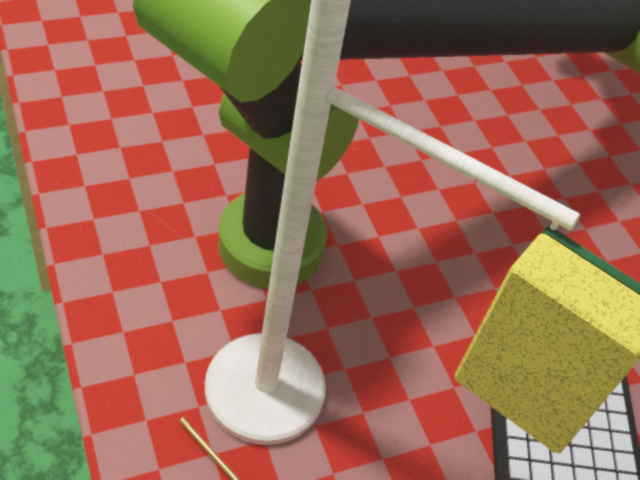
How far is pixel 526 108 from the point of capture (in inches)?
40.85

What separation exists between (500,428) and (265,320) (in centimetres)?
23.9

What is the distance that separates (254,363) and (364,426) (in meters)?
0.110

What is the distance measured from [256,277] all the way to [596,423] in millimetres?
333

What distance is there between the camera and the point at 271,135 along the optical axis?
0.675 m

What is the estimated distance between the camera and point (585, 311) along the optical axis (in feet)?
1.318

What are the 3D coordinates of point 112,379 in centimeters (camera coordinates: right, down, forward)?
(-17.9, 12.0, 73.9)

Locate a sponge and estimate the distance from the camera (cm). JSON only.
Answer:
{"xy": [555, 339], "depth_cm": 42.2}

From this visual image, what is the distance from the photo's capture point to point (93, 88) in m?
0.960

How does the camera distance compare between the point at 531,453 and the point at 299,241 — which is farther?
the point at 531,453

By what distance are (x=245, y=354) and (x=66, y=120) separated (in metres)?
0.352

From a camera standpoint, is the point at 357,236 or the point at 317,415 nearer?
the point at 317,415

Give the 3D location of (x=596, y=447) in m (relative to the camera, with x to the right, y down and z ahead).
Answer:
(0.240, 0.180, 0.743)

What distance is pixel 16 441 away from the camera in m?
1.529

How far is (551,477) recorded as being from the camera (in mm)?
718

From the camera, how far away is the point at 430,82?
104.4cm

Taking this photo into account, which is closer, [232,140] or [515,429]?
[515,429]

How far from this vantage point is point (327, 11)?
0.429 metres
